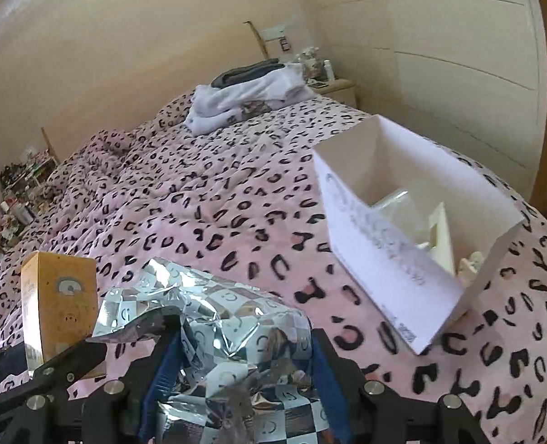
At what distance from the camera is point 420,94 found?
1124 mm

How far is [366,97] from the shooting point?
1.604 meters

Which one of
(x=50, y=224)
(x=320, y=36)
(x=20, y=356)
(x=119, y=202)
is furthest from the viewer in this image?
(x=320, y=36)

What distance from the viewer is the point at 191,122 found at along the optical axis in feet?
3.512

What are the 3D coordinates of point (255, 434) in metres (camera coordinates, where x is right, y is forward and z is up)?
(-0.005, 0.080, -0.077)

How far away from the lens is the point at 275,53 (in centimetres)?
176.1

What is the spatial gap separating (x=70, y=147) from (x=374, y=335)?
6.921 feet

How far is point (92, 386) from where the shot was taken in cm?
30.8

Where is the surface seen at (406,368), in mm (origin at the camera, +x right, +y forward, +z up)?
(153, 253, -155)

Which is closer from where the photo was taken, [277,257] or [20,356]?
[20,356]

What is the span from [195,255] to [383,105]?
1.500 m

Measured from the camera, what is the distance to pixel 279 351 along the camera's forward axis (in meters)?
0.094

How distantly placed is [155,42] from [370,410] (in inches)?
80.92

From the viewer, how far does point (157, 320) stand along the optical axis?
0.105 m

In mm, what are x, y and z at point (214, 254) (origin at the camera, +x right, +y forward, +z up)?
(-97, 450, -53)

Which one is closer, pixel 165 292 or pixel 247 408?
pixel 247 408

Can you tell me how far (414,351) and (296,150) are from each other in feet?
1.794

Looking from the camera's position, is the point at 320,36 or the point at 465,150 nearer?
the point at 465,150

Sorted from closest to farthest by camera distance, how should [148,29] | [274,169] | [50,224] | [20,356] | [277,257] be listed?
[20,356]
[277,257]
[274,169]
[50,224]
[148,29]

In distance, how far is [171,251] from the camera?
501 mm

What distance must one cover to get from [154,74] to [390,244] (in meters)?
1.892

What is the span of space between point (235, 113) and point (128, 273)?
79.3cm

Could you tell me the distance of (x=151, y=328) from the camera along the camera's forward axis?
0.106 meters
